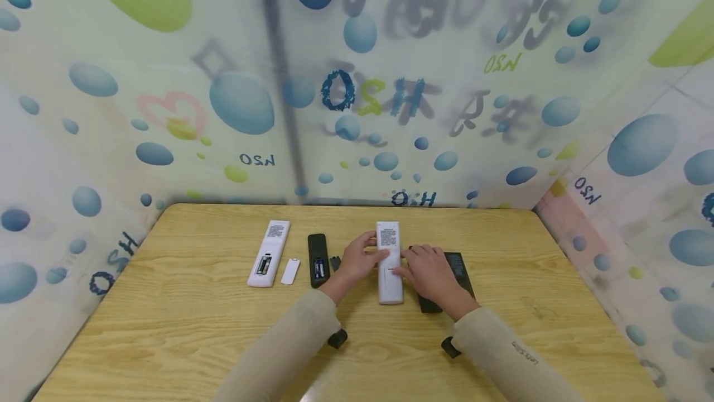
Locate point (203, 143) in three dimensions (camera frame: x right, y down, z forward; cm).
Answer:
(-34.4, -13.6, 57.3)

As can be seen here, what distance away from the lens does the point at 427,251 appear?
516 mm

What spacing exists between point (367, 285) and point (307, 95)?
0.441 metres

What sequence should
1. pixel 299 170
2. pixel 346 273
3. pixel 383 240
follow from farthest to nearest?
pixel 299 170
pixel 383 240
pixel 346 273

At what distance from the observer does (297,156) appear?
23.69 inches

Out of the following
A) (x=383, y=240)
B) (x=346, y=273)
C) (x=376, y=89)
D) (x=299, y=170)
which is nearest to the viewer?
(x=346, y=273)

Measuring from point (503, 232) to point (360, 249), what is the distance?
16.01 inches

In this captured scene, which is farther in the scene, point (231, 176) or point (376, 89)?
point (231, 176)

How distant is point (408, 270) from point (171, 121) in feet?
1.878

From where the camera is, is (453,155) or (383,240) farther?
(453,155)

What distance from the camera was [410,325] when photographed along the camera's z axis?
50.4cm

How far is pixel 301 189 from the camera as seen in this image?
0.678 meters

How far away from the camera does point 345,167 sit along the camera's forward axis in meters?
0.650

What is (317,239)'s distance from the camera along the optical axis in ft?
2.048

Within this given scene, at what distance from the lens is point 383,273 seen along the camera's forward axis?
531 millimetres

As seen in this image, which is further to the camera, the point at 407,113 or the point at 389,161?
the point at 389,161

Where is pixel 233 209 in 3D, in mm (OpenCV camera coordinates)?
(-332, 25, 683)

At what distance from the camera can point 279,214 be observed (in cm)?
67.8

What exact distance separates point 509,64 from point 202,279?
0.751m

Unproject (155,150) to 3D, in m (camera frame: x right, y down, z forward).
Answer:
(-0.450, -0.121, 0.576)

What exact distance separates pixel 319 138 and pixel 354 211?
0.768 ft

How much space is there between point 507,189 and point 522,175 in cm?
8.0

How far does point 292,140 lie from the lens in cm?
56.5
